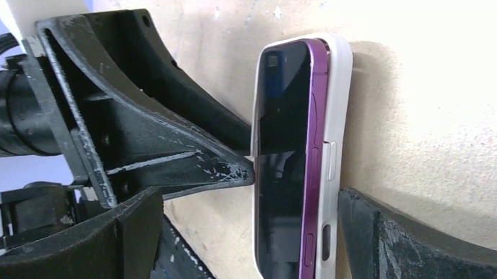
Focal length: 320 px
- left/right distance from the fingertips to the purple phone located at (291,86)
- Right 1.9 cm
- Would moving the gripper 7 cm in its pointing direction leave it still before the phone case located at (340,51)?
(1) Yes
(2) No
- 2
- The phone case located at (340,51) sideways from the fingers: how far?
(1) right 3.8 cm
(2) left 3.8 cm
- 1
- Project the fingertip-to-purple phone vector onto the approach axis: how long is it?
(1) 1.1 cm
(2) 3.2 cm
(3) 1.9 cm
- 2
